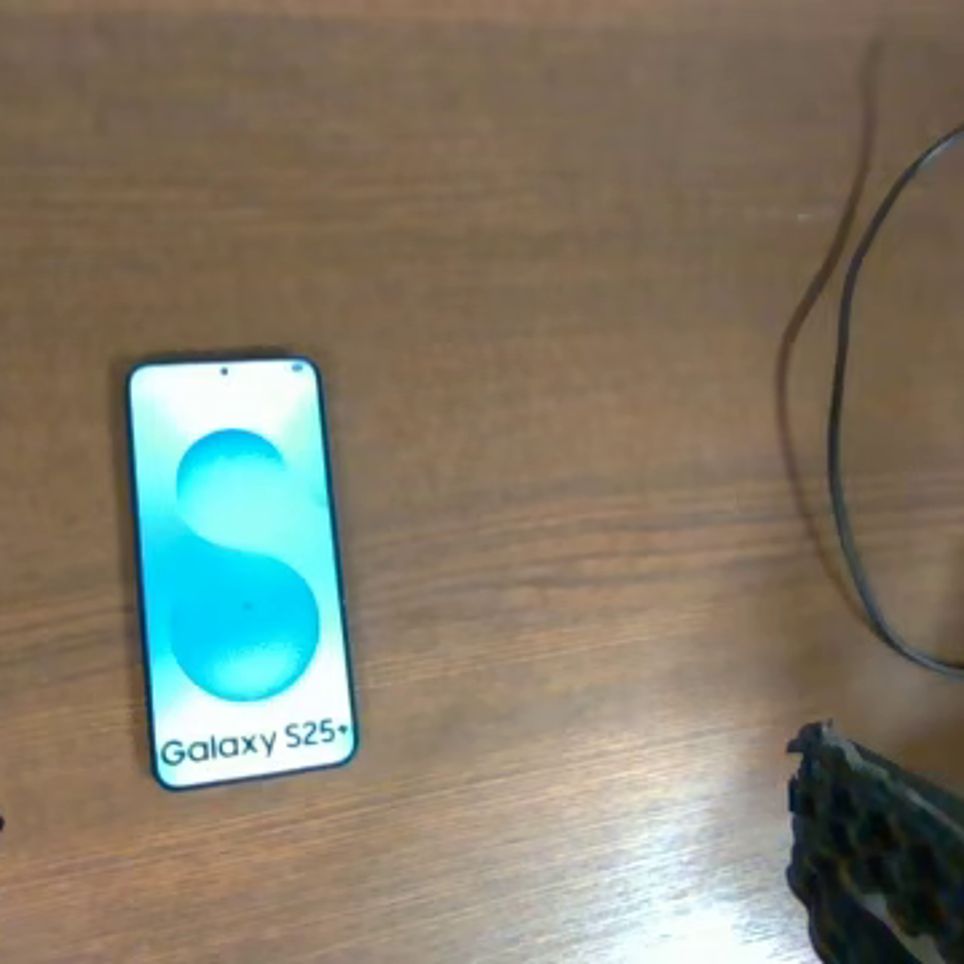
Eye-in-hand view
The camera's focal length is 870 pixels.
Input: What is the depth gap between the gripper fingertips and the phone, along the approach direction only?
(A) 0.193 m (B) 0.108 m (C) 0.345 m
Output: A
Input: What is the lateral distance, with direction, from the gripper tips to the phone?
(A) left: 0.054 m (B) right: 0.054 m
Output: A
